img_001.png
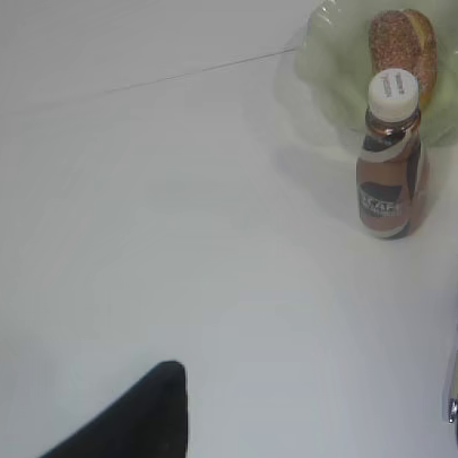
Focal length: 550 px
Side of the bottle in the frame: right.
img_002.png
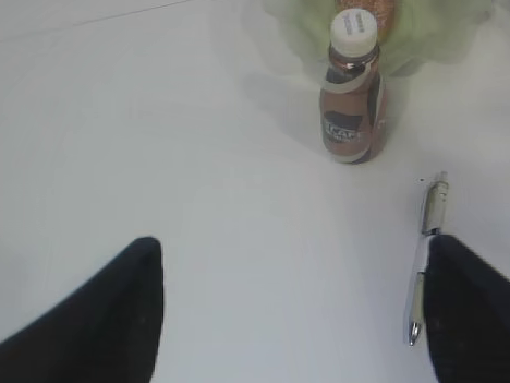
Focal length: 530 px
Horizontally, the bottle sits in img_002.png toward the right.
